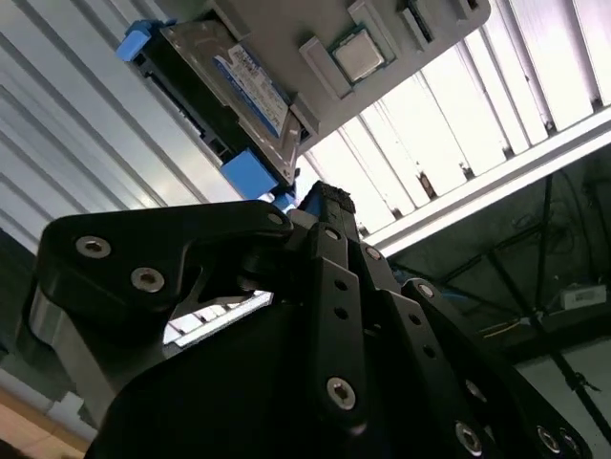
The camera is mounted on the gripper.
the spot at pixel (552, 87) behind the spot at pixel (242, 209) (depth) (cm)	21.5
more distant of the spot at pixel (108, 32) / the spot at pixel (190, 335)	spot at pixel (190, 335)
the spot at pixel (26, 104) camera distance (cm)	35.1
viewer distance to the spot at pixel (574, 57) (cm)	31.5
